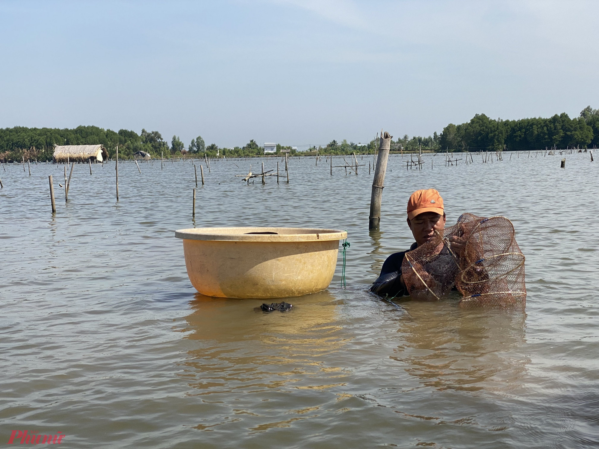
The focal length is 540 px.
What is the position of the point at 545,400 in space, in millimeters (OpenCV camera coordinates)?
(1389, 994, 3035)

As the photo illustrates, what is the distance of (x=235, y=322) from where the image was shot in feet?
15.9

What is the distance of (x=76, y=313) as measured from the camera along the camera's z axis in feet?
17.6

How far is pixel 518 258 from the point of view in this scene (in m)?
4.95

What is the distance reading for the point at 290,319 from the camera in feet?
16.0

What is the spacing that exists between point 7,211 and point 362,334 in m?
16.5

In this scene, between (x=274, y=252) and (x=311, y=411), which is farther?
(x=274, y=252)

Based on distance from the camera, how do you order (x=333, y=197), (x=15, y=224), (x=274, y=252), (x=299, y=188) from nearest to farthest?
(x=274, y=252) < (x=15, y=224) < (x=333, y=197) < (x=299, y=188)

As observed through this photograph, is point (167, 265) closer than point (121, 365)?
No

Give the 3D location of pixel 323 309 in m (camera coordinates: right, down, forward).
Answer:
(0.24, 0.84, 5.30)

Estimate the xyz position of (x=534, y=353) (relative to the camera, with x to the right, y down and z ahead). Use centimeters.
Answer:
(170, 93, 388)

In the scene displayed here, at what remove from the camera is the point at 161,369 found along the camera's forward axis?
12.2ft

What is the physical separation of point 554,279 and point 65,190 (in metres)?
21.0

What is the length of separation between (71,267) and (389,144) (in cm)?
616

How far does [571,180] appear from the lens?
26391 mm

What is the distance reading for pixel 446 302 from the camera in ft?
17.7

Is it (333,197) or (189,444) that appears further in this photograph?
(333,197)

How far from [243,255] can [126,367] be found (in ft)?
5.76

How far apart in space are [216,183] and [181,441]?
3524cm

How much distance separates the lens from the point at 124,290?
20.9 feet

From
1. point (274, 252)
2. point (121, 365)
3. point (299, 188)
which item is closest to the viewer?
point (121, 365)

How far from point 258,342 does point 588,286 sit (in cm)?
387

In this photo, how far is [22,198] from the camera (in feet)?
77.2
